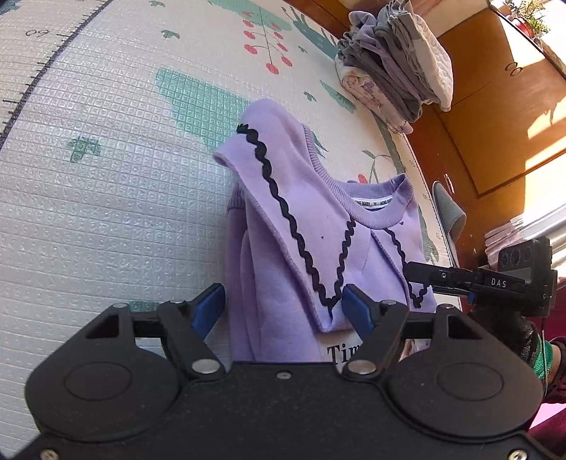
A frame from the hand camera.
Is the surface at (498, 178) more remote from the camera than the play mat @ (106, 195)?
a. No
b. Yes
b. Yes
